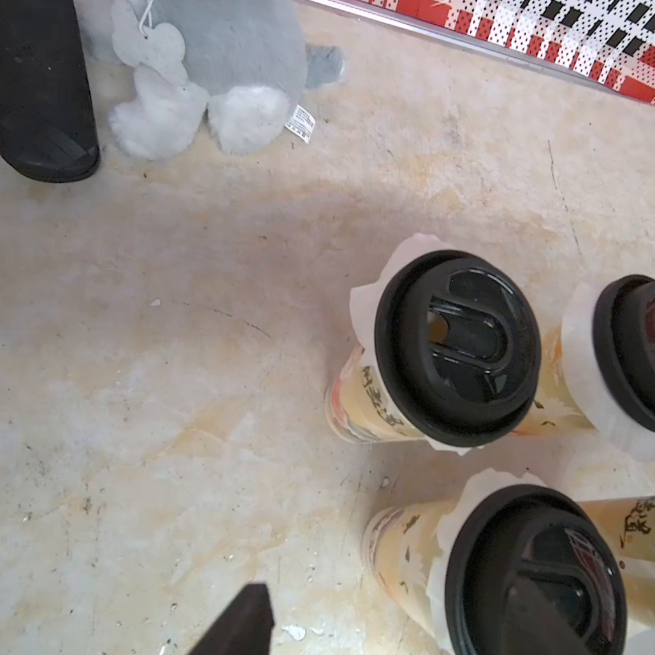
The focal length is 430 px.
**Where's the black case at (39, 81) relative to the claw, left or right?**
Left

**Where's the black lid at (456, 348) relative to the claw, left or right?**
Right

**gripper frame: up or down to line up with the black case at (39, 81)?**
Up

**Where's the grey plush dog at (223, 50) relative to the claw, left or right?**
Left

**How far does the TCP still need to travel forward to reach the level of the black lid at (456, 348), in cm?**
11.4 centimeters

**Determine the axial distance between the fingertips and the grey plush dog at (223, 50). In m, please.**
0.289 meters

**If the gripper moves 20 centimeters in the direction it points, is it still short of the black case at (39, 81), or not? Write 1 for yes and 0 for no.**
1

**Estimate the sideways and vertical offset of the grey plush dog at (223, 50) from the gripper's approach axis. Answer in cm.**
Left 11.0 centimeters, then up 13.3 centimeters

